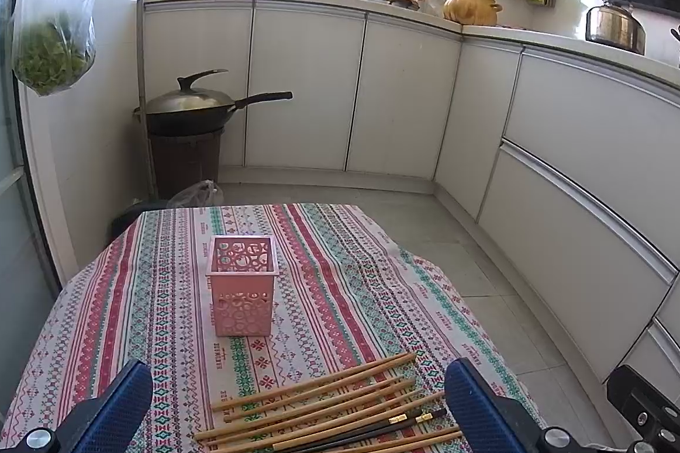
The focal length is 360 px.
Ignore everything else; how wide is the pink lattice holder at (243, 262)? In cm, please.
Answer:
About 6.8 centimeters
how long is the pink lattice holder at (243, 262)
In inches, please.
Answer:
About 4.7 inches
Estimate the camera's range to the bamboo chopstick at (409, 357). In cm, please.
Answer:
About 41.5 centimeters
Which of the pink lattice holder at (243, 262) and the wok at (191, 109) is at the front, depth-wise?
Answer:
The pink lattice holder
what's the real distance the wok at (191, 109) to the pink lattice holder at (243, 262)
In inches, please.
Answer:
About 26.9 inches
